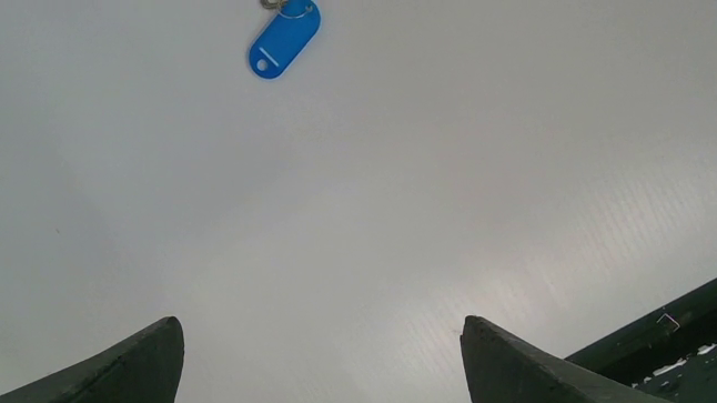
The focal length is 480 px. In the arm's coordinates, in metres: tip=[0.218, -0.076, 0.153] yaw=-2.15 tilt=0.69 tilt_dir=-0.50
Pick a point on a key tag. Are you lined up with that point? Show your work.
Key tag: pixel (293, 27)
Spot straight below the gripper: (340, 250)
Gap right in the picture ≈ -0.024 m
Gap up in the picture ≈ 0.125 m
Picture right, in the arm's axes = (cos(yaw), sin(yaw)) = (cos(-2.15), sin(-2.15)) = (-0.547, -0.837)
Picture up, in the arm's axes = (-sin(yaw), cos(yaw)) = (0.837, -0.547)
Move = gap right * picture right + gap up * picture up = -0.024 * (-0.547, -0.837) + 0.125 * (0.837, -0.547) = (0.118, -0.048) m
Goal = tip + move = (0.218, -0.076) + (0.118, -0.048) = (0.336, -0.124) m
Distance to move = sqrt(0.118^2 + (-0.048)^2) = 0.127 m
Lined up (within 0.02 m)? 0.127 >= 0.02, so no
